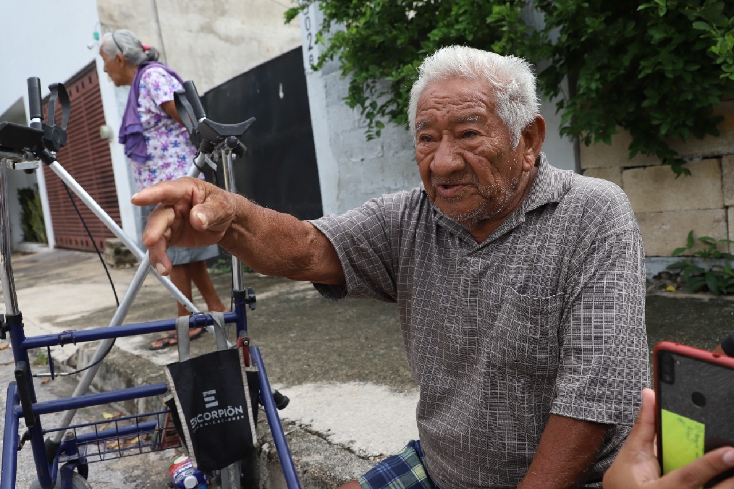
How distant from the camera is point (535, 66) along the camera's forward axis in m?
3.81

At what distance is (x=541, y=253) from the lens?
54.2 inches

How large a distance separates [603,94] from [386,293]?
234cm

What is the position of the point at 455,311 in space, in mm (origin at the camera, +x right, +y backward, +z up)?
(219, -1499, -167)

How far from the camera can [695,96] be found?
124 inches

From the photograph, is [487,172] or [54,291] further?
[54,291]

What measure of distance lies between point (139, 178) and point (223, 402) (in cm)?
211

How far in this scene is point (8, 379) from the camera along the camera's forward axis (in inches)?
158

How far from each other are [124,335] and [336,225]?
866 mm

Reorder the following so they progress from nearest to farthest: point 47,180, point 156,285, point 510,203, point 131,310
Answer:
point 510,203 < point 131,310 < point 156,285 < point 47,180

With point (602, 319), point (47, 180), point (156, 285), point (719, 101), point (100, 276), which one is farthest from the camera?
point (47, 180)

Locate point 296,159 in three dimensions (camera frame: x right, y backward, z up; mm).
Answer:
(-684, -5824, 819)

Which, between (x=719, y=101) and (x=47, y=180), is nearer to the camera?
(x=719, y=101)

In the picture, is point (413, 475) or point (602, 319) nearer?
point (602, 319)

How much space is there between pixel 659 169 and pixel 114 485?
3.40 meters

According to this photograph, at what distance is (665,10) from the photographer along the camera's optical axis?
110 inches

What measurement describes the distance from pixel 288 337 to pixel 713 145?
2.72 metres

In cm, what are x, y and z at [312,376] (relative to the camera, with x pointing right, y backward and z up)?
(-28, -305, -67)

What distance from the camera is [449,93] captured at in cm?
141

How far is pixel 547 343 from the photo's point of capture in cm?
134

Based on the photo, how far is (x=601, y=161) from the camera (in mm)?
3848

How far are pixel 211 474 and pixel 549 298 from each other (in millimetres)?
1566

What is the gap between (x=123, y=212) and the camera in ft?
27.3
